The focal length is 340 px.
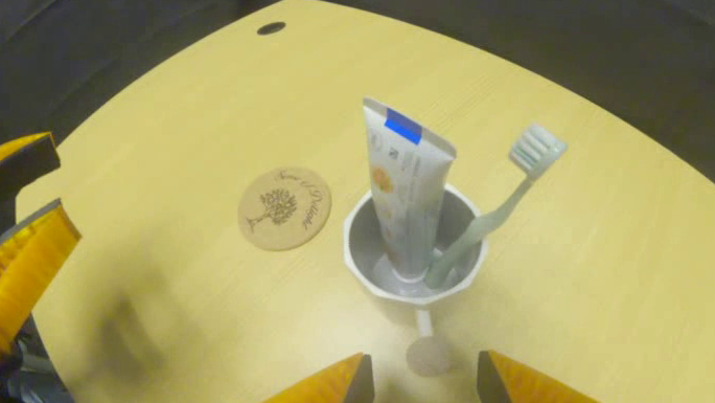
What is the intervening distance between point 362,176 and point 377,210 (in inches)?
6.38

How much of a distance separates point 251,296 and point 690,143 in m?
0.56

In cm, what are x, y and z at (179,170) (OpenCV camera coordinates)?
(-22.3, -4.4, 37.1)

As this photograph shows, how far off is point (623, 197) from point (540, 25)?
0.29 meters

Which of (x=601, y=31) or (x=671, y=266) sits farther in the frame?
(x=601, y=31)

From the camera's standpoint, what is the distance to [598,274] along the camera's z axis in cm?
23.2

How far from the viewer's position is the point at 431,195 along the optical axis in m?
0.14

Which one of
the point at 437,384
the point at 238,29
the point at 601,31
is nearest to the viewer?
the point at 437,384

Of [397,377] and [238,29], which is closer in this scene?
[397,377]

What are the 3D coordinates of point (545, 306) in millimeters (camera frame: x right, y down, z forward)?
(150, 98, 229)

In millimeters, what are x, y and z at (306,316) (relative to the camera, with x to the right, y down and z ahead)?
(-45, 105, 258)

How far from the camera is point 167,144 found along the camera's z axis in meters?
0.40

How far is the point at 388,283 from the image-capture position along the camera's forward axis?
0.732 feet

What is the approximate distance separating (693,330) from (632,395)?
10.3cm

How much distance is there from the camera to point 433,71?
1.371 feet

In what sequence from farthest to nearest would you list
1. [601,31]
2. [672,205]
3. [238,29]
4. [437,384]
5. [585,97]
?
[238,29] > [585,97] > [601,31] > [672,205] > [437,384]

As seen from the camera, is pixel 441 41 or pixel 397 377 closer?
pixel 397 377

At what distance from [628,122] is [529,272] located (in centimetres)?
31.0

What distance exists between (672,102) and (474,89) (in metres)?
0.28

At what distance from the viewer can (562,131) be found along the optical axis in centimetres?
33.3

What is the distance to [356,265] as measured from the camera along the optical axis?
182 millimetres

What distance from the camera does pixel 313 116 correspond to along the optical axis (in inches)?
15.27

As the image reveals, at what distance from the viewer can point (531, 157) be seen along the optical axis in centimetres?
9.5
